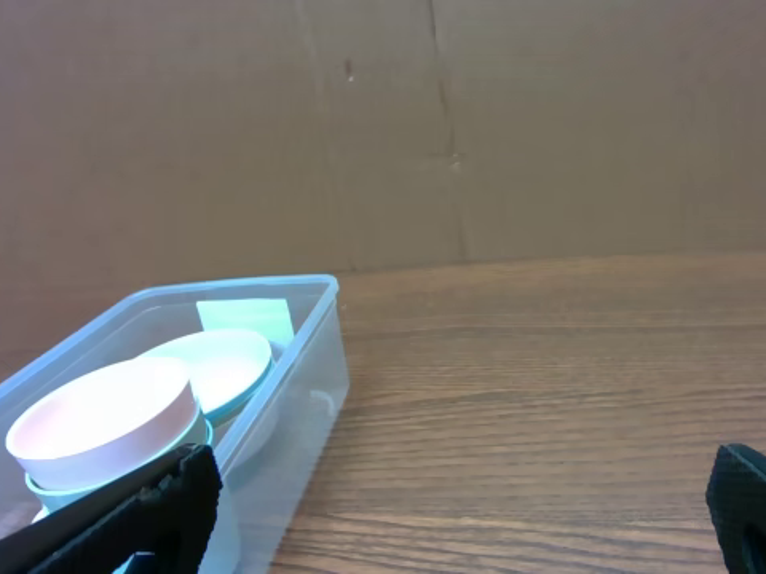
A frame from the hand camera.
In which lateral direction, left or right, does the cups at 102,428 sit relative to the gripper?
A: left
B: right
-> A
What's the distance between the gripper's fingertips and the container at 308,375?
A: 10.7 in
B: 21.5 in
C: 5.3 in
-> A
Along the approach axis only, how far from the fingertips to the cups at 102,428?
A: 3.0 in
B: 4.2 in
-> B
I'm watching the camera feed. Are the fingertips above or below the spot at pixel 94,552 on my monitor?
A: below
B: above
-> B
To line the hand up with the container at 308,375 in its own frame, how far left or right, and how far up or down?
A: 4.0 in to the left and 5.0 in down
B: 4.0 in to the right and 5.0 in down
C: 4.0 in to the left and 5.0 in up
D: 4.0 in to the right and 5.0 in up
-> A
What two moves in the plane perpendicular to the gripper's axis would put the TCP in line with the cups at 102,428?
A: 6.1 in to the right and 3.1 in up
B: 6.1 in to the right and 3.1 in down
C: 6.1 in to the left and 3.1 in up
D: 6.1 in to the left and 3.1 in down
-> D
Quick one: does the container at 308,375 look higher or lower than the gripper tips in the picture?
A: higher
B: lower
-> A
